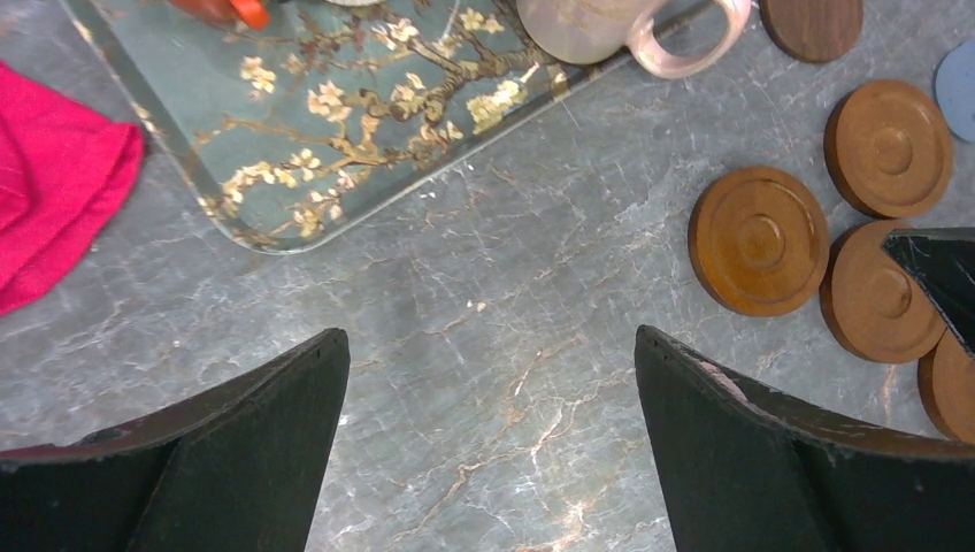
<question>closer to the fingertips — the red cloth at [69, 152] or the orange coaster at [945, 367]?</question>
<answer>the red cloth</answer>
<question>The gripper should line up with the round orange-brown coaster at [884, 322]; which way should it move sideways?</question>
<answer>right</answer>
<question>If the round orange-brown coaster at [884, 322] is your reference, is the red cloth at [69, 152] up or down in this image?</question>
<answer>up</answer>
